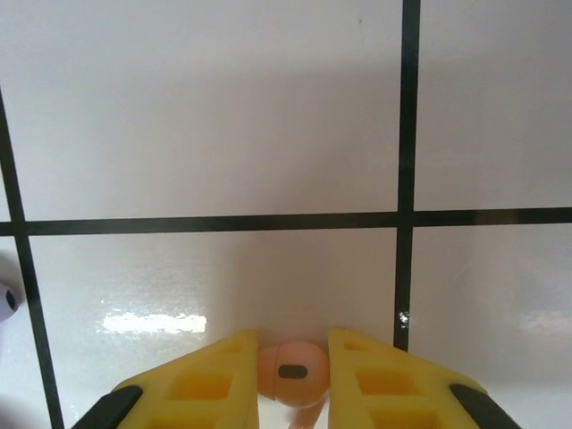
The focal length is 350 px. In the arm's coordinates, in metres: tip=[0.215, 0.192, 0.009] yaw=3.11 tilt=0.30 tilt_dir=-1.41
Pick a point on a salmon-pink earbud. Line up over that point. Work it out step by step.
Salmon-pink earbud: at (292, 368)
Where the gripper would land: (293, 348)
Offset right in the image ≈ 0.000 m
Offset up in the image ≈ -0.002 m
Image right, in the arm's axes = (cos(yaw), sin(yaw)) = (cos(3.11), sin(3.11)) = (-1.000, 0.032)
Image up, in the arm's axes = (-sin(yaw), cos(yaw)) = (-0.032, -1.000)
Move = offset right × image right + offset up × image up = 0.000 × (-1.000, 0.032) + (-0.002) × (-0.032, -1.000) = (0.000, 0.002) m
Target = tip + move = (0.215, 0.192) + (0.000, 0.002) = (0.215, 0.194) m
Length of the move = √(0.000² + 0.002²) = 0.002 m
Lined up before the move (within 0.02 m)? 0.002 < 0.02, so yes
